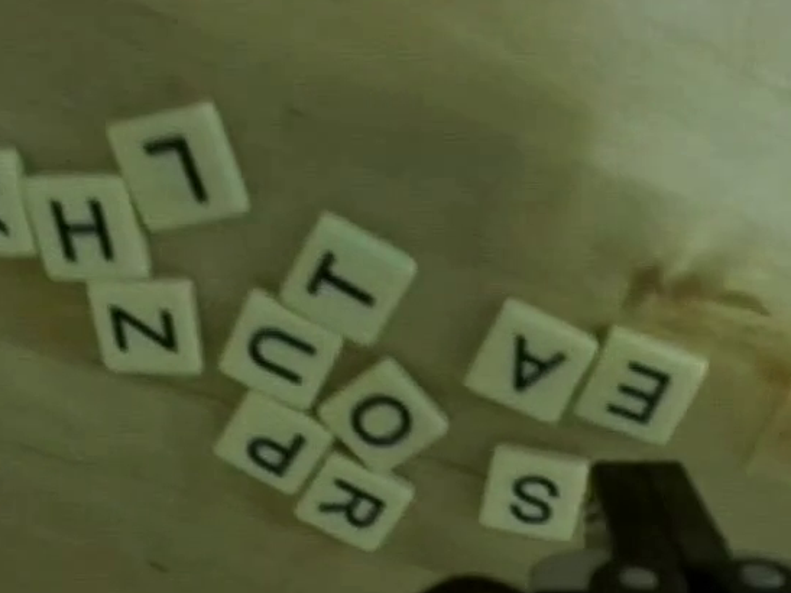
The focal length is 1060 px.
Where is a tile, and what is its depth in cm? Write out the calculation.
Pixel: (172, 148)
Opposite edges: (160, 112), (197, 223)
Size in pixels = √((197 − 160)² + (223 − 112)²) = 117 px
Real size ≈ 1.9 cm
Depth = focal length × real size ÷ size in pixels = 1060 × 1.9 ÷ 117 = 17.2 cm
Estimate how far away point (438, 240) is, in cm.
18.4
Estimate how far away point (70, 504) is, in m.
0.225
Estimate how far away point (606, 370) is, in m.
0.193
